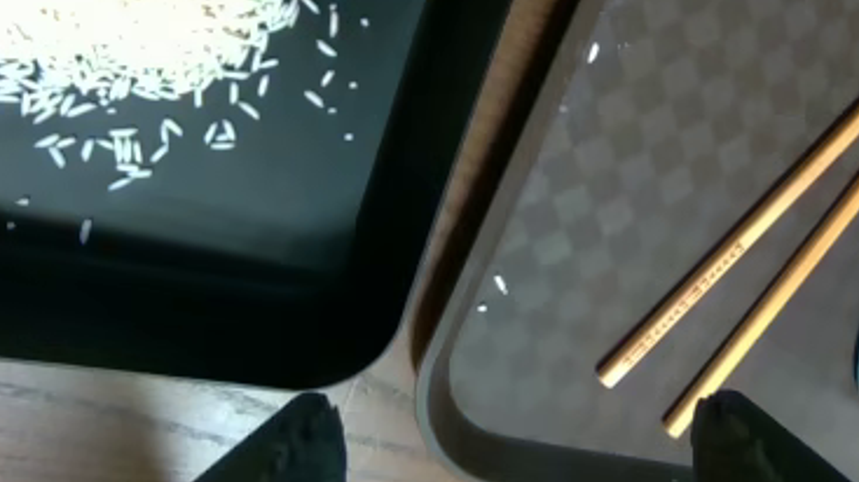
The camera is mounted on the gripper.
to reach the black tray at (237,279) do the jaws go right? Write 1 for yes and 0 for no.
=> 0
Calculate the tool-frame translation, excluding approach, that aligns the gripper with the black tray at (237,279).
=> 8.4 cm to the left / 6.3 cm down.
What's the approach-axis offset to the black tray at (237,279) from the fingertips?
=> 12.3 cm.
